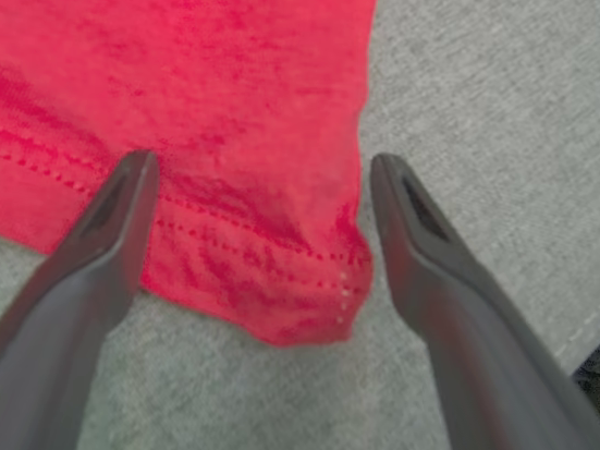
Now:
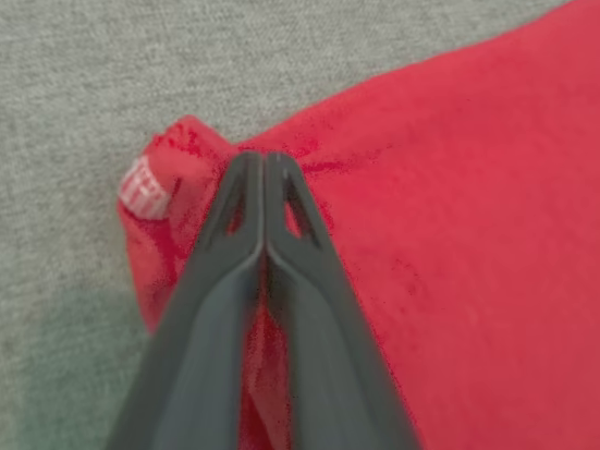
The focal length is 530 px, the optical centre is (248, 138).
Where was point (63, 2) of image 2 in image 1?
out of view
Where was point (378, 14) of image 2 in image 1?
out of view
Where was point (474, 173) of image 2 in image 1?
out of view
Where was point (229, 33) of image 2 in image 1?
out of view
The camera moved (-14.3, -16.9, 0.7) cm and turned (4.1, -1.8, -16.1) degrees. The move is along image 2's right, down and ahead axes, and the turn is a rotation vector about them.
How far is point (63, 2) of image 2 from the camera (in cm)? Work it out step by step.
Same point in image 1: out of view, so can't triangulate
Depth: about 11.0 cm
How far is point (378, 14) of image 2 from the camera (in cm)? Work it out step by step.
Same point in image 1: out of view, so can't triangulate
Depth: about 12.9 cm
